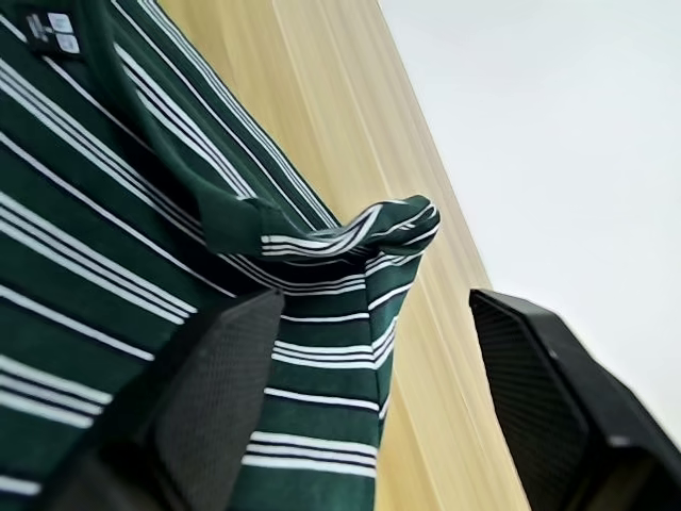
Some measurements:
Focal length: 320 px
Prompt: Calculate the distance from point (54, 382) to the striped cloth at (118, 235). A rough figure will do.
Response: 0.05 meters

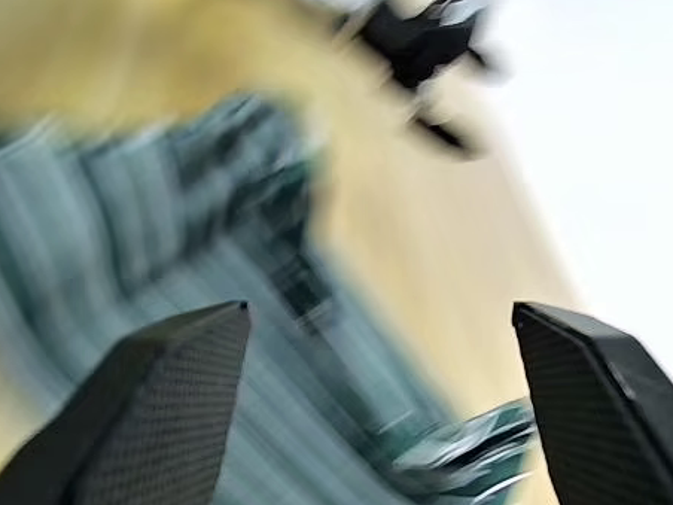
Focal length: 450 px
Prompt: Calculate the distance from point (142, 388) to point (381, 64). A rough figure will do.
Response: 0.32 meters

